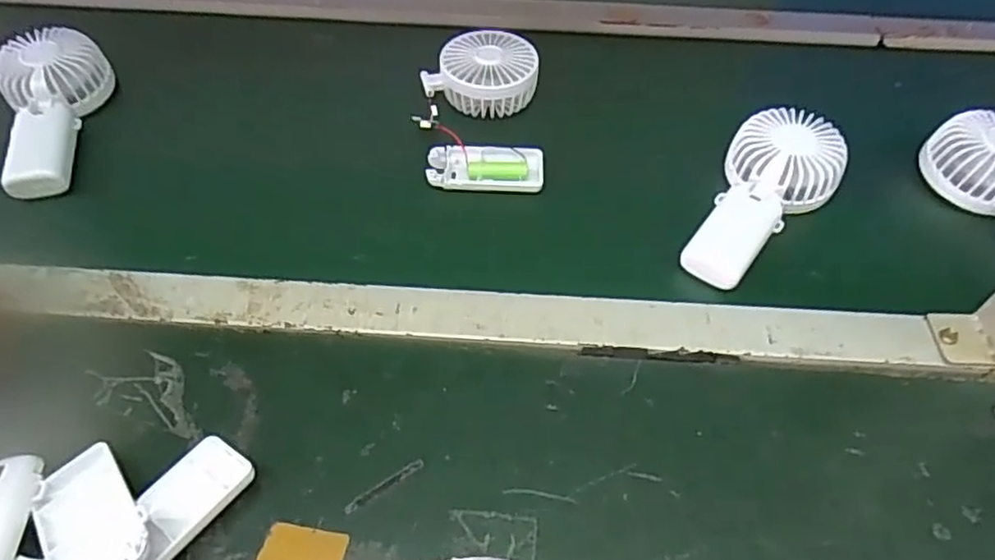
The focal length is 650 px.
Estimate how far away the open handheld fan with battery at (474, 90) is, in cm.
56.2
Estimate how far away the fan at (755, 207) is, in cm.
50.1
